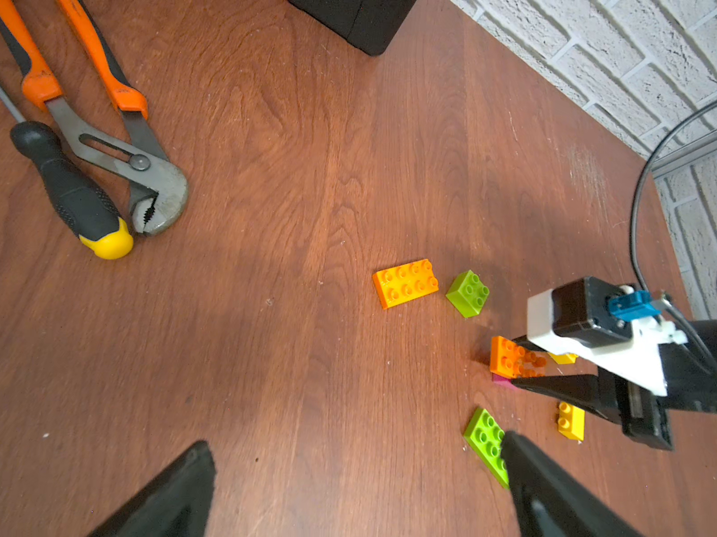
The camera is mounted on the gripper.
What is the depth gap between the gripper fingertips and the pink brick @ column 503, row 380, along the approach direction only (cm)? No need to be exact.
17 cm
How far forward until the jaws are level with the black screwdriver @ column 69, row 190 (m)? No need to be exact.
0.12 m
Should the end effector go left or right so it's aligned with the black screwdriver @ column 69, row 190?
Left
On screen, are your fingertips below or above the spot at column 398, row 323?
Below
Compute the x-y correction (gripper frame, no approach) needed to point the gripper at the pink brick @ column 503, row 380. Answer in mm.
142 mm right, 137 mm down
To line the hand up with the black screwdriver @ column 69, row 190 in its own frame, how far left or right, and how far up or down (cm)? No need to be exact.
17 cm left, 5 cm up
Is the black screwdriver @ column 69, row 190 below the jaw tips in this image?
No
